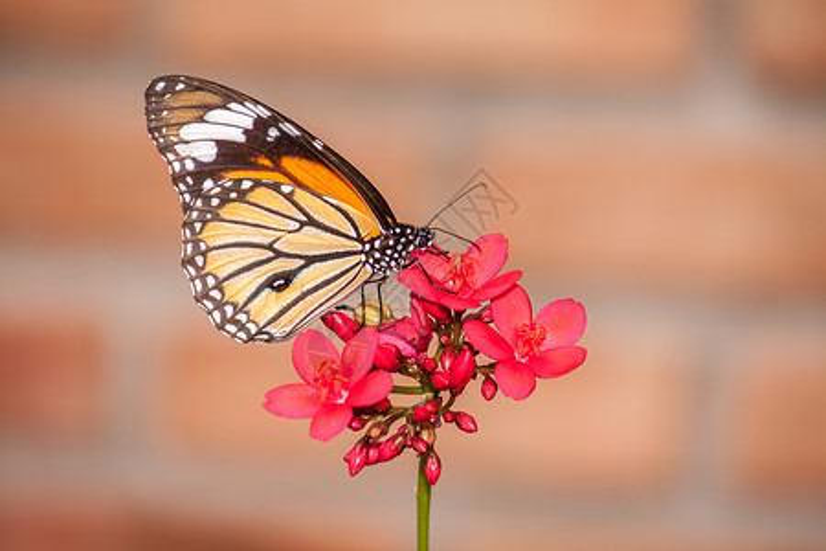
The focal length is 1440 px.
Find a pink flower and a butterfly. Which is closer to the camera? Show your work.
Pink flower: at (331, 382), depth ≈ 23.9 cm
Butterfly: at (267, 212), depth ≈ 29.1 cm
Depths: 23.9 < 29.1
Closer to the camera: pink flower
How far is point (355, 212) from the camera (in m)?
0.289
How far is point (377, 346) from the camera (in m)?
0.238
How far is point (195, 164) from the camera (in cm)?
28.8
